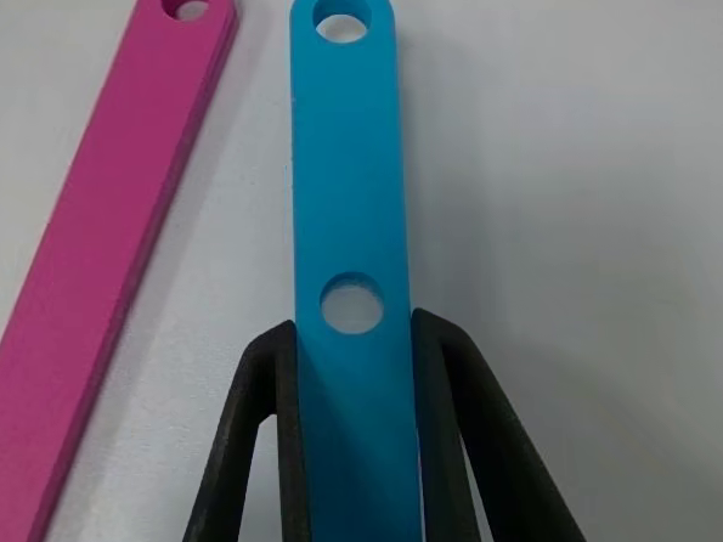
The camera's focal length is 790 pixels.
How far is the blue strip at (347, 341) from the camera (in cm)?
12.2
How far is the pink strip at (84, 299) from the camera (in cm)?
14.6
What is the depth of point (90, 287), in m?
0.141
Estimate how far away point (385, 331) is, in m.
0.124
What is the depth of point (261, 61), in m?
0.154
